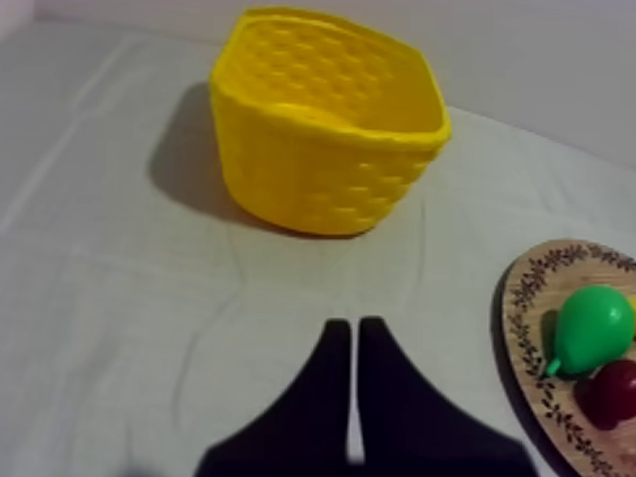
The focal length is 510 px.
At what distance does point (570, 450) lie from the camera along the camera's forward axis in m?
0.301

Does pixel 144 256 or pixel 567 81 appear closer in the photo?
pixel 144 256

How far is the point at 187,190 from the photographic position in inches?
16.90

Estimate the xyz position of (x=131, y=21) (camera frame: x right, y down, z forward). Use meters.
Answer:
(-0.265, -0.303, 0.628)

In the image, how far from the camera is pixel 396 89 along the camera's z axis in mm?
513

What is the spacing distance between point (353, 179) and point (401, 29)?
370mm

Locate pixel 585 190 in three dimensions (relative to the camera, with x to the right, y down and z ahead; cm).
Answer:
(36.3, -6.7, 61.7)

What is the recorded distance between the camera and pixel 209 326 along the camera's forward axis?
0.331 m

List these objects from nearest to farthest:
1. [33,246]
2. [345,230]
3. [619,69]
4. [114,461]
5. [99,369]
[114,461], [99,369], [33,246], [345,230], [619,69]

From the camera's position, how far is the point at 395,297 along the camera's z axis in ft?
1.295

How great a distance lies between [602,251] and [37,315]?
55.1cm

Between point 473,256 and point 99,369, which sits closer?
point 99,369

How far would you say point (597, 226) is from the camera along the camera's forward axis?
1.836 feet

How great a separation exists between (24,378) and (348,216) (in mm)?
266

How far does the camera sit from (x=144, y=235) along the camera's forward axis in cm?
37.8

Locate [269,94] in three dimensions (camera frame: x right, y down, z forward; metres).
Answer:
(-0.054, -0.156, 0.535)

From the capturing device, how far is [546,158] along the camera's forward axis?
65.5cm

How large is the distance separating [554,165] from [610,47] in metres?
0.204

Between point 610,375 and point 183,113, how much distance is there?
475mm

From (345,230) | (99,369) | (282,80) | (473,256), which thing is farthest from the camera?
(282,80)

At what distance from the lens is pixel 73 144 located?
43.7 cm

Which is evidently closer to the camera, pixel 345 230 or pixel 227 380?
pixel 227 380

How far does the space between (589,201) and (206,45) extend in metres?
0.561
